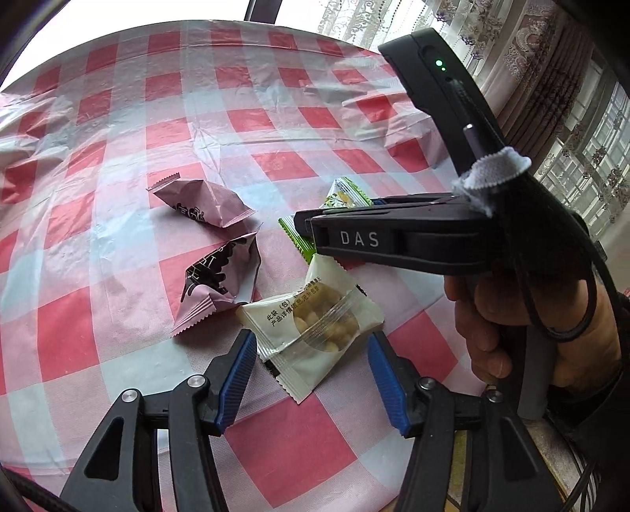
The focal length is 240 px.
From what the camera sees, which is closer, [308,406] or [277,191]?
[308,406]

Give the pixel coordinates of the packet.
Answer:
(342, 196)

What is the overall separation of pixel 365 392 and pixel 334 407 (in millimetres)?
22

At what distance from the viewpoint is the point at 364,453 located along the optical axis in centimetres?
11.1

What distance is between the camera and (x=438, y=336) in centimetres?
17.4

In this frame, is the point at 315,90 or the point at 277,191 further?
the point at 315,90

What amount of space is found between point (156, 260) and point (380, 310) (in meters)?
0.158

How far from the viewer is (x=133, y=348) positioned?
0.353ft

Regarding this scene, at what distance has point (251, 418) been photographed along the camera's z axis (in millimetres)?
109

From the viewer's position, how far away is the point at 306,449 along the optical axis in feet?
0.350

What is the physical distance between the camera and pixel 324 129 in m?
0.316

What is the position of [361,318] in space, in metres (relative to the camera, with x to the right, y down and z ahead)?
(0.032, 0.031, 0.149)

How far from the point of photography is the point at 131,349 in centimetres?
10.7

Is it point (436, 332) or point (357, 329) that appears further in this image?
point (436, 332)

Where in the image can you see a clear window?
[315, 331]

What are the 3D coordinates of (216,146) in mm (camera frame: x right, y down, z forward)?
(-106, -139, 232)

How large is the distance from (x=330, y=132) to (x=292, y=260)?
0.250m

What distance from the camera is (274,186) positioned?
219mm

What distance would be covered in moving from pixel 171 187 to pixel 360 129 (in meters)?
0.314
